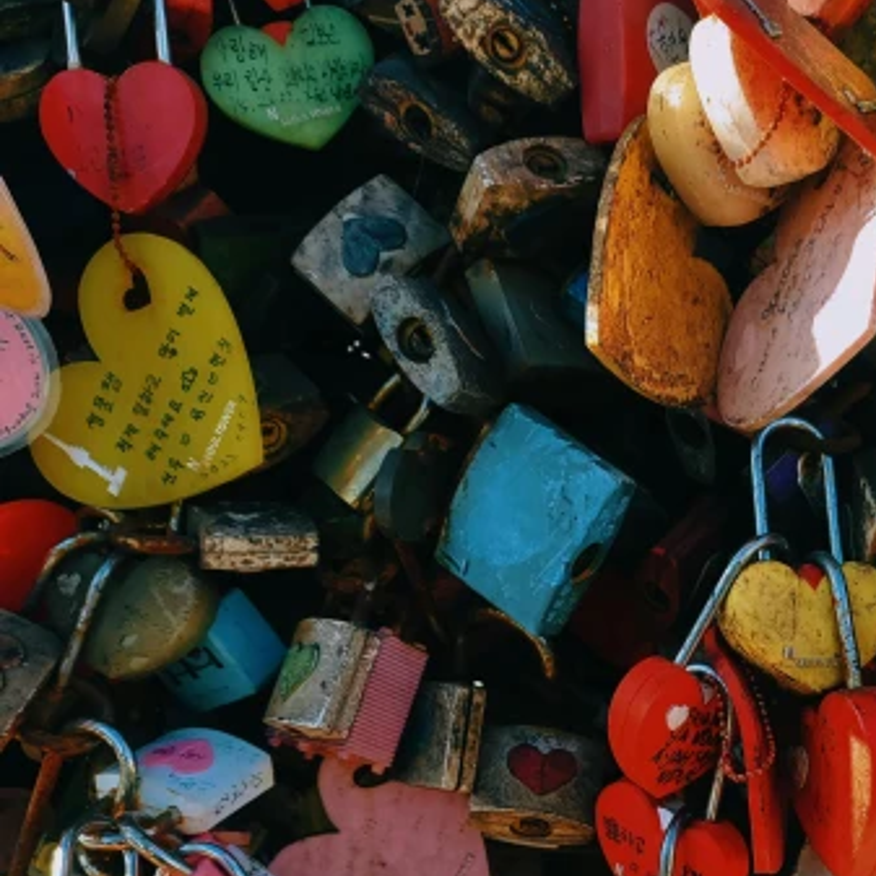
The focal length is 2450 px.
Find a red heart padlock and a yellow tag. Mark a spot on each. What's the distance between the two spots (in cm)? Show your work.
Red heart padlock: pixel (859, 765), depth: about 61.0 cm
Yellow tag: pixel (152, 386), depth: about 65.5 cm
Gap across the image: about 21.2 cm
Depth gap = 65.5 - 61.0 = 4.5 cm
Straight-line distance = sqrt(gap across the image^2 + depth gap^2) = sqrt(21.2^2 + 4.5^2) = 21.7 cm
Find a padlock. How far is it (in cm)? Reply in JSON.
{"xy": [126, 113], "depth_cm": 64.6}
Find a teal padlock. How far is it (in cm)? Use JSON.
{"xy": [534, 521], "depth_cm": 63.5}
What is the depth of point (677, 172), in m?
0.627
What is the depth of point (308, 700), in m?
0.648
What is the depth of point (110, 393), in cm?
65.5
